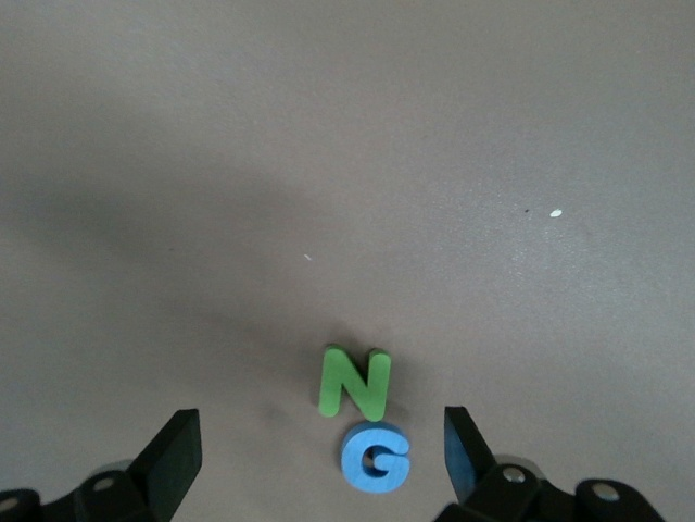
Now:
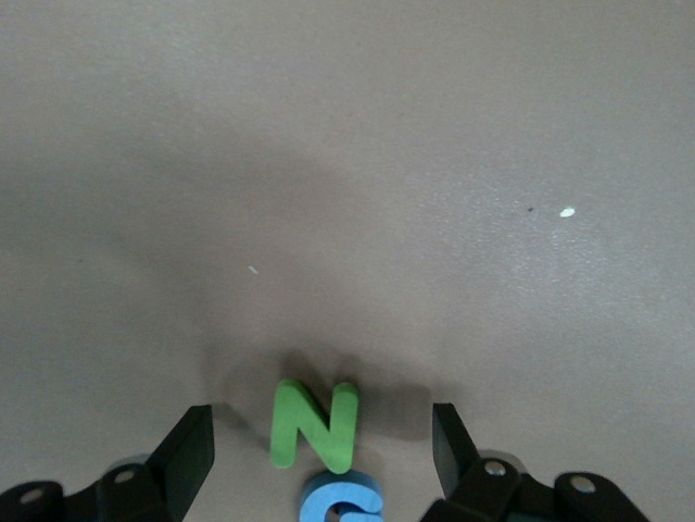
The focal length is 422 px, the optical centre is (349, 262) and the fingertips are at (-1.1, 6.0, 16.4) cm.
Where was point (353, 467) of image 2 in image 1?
[385, 416]
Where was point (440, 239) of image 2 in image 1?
[455, 234]
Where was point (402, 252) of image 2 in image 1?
[425, 244]
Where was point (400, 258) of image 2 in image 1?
[423, 248]
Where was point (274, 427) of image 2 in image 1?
[323, 382]
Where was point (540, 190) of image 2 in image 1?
[534, 196]
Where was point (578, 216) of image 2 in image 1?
[564, 216]
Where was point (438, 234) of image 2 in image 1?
[454, 230]
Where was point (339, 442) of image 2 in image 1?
[374, 395]
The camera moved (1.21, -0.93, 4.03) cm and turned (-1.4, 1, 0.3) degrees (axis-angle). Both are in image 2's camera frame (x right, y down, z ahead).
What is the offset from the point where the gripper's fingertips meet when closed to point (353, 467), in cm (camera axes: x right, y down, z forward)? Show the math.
Same point in image 1: (385, 416)
Lens distortion: small
Without the rotation = (385, 416) rotated by (1.4, -1, -0.3) degrees = (378, 404)
Disparity in y = 404 - 467 = -63 px
Pixels from centre = 404 - 262 = 142 px
Depth = (focal length * move down - pixels from centre * move ahead) / disparity = (422 * (-0.93) - 142 * 4.03) / (-63) = (-392.46 - 572.26) / (-63) = -964.72 / (-63) = 15.3 cm
Right of the camera = (x - centre x) * depth / focal length = (353 - 349) * 15.3 / 422 = 0.1 cm
Down from the camera = (y - centre y) * depth / focal length = (467 - 262) * 15.3 / 422 = 7.4 cm
From the fingertips = (right, down, depth) - fingertips = (0.1, 7.4, 15.3) - (-1.1, 6.0, 16.4) = (1.2, 1.4, -1.1) cm
Between the fingers? maybe
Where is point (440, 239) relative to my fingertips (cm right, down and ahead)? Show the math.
Same point in image 1: (455, 234)
Lens distortion: small
Without the rotation = (455, 234) rotated by (1.4, -1, -0.3) degrees = (447, 223)
Disparity in y = 223 - 239 = -16 px
Pixels from centre = 223 - 262 = -39 px
Depth = (focal length * move down - pixels from centre * move ahead) / disparity = (422 * (-0.93) - (-39) * 4.03) / (-16) = (-392.46 - (-157.17)) / (-16) = -235.29 / (-16) = 14.7 cm
Right of the camera = (x - centre x) * depth / focal length = (440 - 349) * 14.7 / 422 = 3.2 cm
Down from the camera = (y - centre y) * depth / focal length = (239 - 262) * 14.7 / 422 = -0.8 cm
From the fingertips = (right, down, depth) - fingertips = (3.2, -0.8, 14.7) - (-1.1, 6.0, 16.4) = (4.3, -6.8, -1.7) cm
Between the fingers? no
